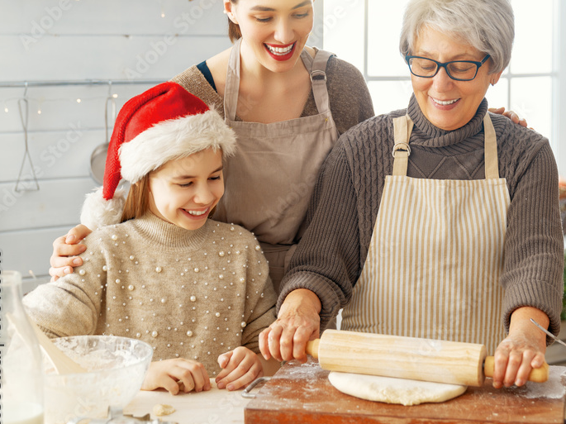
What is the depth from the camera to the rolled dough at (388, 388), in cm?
113.6
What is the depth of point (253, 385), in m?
1.235
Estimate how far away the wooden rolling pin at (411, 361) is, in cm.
115.9
